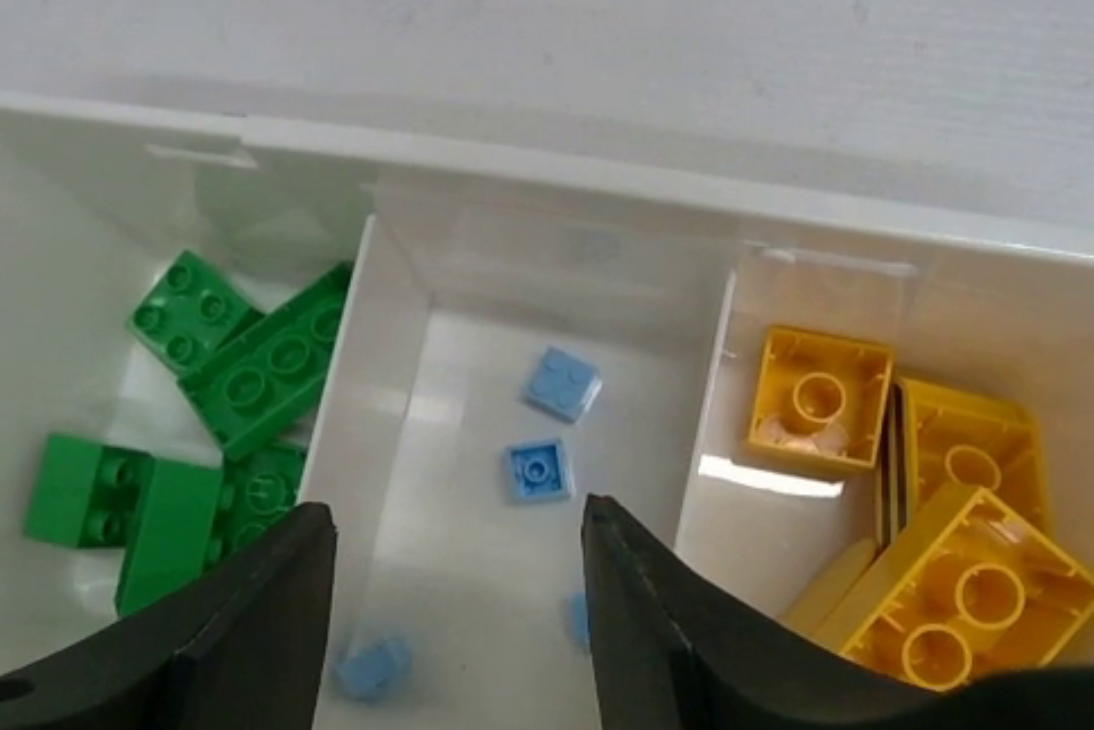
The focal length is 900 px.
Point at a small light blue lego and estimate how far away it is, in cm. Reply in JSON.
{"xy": [561, 387], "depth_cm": 25.4}
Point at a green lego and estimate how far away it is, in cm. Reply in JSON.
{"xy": [190, 313], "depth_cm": 27.3}
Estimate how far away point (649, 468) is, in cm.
25.4
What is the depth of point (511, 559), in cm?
25.9
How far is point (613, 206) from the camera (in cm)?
18.2
